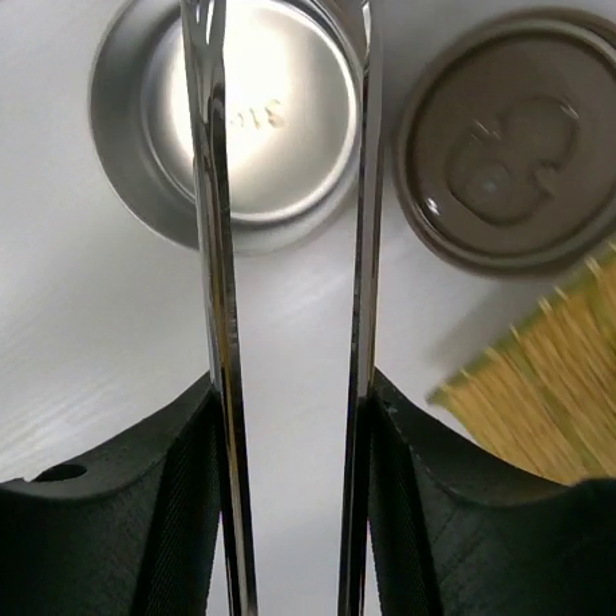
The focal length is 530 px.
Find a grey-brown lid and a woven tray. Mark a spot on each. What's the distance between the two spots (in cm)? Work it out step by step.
Grey-brown lid: pixel (533, 127), depth ≈ 23.6 cm
Woven tray: pixel (541, 398), depth ≈ 27.0 cm
Offset across the image ≈ 13.0 cm
Depth offset = 27.0 − 23.6 = 3.4 cm
Straight-line distance = √(offset across the image² + depth offset²) = √(13.0² + 3.4²) = 13.4 cm
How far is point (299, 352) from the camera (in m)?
0.296
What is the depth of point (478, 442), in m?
0.279
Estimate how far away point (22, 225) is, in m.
0.282
